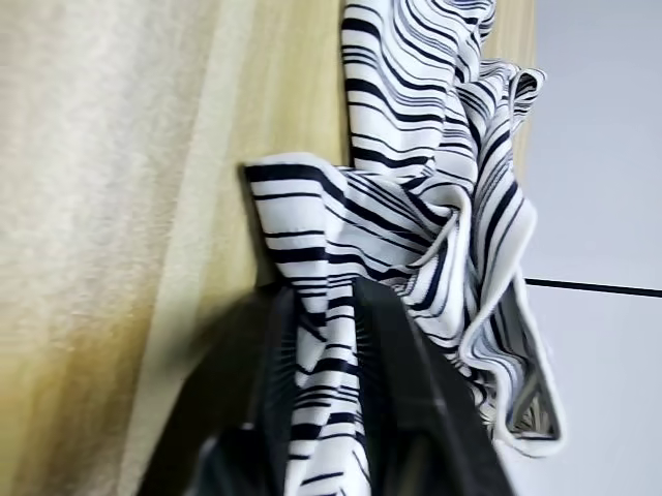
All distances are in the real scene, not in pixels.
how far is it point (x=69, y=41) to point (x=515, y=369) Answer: 14.0 centimetres.
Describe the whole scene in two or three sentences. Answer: A crumpled white fabric with black stripes lies on a light wooden surface. The dark, out-of-focus fingers of a gripper reach in from the bottom, with part of the fabric between them. A plain pale surface crossed by a thin dark line is visible on the right.
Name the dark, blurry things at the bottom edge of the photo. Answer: The gripper's fingers
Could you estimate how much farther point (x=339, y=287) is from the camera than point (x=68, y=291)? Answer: 5.4 centimetres.
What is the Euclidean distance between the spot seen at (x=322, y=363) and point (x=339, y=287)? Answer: 2.5 centimetres.
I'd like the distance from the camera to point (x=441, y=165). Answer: 14.2 centimetres.
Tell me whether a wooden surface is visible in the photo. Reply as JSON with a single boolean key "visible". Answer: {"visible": true}
